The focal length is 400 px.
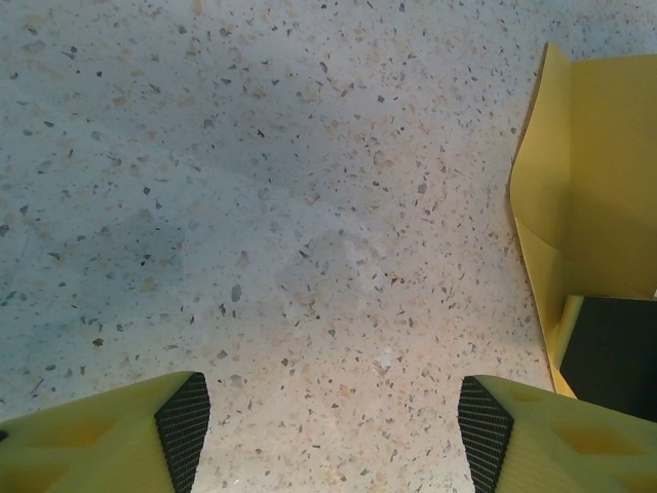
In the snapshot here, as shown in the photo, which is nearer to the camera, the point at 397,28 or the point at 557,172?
the point at 397,28

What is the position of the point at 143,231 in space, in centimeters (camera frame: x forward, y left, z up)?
(11.9, 5.5, 0.4)

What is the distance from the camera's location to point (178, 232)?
0.12 m

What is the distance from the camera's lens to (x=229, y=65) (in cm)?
13.0

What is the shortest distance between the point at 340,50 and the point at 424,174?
5.8 cm

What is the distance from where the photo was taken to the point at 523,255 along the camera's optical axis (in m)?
0.19

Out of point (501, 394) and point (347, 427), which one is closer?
point (501, 394)

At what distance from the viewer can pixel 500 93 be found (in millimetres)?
185

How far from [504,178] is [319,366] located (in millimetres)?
120

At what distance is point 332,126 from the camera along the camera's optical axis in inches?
5.77

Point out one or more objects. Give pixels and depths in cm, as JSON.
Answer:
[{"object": "plane", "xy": [601, 174], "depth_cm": 20.2}]

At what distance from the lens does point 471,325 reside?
0.572ft

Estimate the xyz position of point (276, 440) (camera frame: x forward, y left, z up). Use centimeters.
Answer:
(13.5, 1.8, -6.6)

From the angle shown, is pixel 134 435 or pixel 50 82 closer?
pixel 134 435

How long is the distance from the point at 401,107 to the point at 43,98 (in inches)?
4.74

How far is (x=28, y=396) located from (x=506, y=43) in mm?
228

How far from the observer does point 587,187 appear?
20.5cm

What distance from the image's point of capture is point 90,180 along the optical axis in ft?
0.37
